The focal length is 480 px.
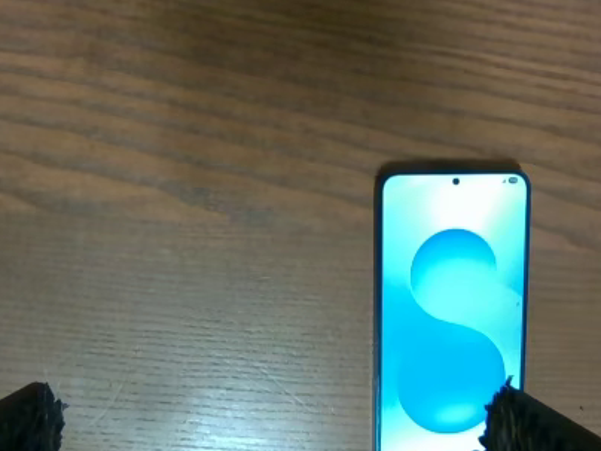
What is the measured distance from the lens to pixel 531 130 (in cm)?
24.6

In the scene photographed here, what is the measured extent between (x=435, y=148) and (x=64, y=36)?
0.18m

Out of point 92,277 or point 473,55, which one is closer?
point 92,277

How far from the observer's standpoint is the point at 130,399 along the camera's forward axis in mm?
224

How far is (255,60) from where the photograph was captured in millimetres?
224

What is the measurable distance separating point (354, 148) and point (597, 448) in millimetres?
178

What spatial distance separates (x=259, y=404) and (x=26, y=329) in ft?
0.38

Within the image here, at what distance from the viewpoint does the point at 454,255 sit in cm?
23.4

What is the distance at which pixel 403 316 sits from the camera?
23.3cm

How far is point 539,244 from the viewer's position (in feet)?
0.82

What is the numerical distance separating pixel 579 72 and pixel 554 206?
67 millimetres

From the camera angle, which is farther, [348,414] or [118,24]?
[348,414]

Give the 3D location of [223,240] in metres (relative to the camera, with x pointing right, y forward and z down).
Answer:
(-0.036, 0.226, 0.007)

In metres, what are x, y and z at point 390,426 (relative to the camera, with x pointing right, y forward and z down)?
(0.044, 0.234, 0.098)

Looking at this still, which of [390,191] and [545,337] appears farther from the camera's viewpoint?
[545,337]

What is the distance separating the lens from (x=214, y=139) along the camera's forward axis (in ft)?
0.73

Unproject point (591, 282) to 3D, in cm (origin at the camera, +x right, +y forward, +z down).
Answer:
(15.1, 25.6, 3.0)

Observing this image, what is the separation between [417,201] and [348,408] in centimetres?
10.7

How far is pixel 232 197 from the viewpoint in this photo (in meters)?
0.23

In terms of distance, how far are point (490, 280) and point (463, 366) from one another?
0.04 metres

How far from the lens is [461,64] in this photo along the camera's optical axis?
0.24m
